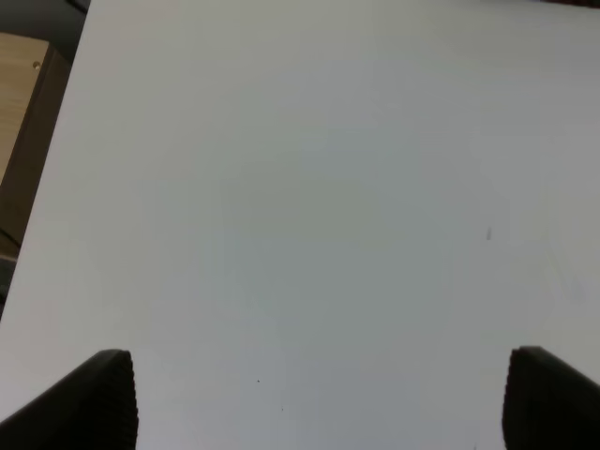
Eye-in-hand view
In camera coordinates, the spot at (x=519, y=218) has a depth of 41.1 centimeters.
The range from the camera to the spot at (x=15, y=285) is 45.2 centimeters.
As the crow flies, the spot at (x=519, y=218) to the spot at (x=535, y=202) is 1.6 centimeters.
The image puts the spot at (x=108, y=291) at a depth of 44.0 centimeters.
Along the camera's viewing axis, the spot at (x=273, y=109) is 45.0 centimeters out.
The distance between the lens and the spot at (x=535, y=202) is 41.2 centimeters.
